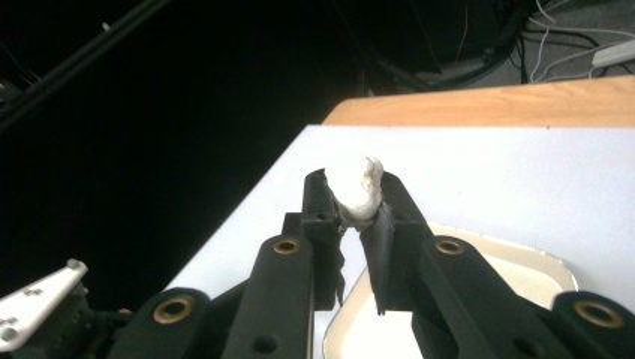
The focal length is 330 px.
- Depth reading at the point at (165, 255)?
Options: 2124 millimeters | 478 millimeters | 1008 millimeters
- 1008 millimeters
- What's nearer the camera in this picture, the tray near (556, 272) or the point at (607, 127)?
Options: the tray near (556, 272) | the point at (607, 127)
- the tray near (556, 272)
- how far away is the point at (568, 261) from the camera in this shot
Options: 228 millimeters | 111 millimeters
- 228 millimeters
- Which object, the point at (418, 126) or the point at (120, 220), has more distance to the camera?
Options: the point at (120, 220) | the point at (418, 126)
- the point at (120, 220)
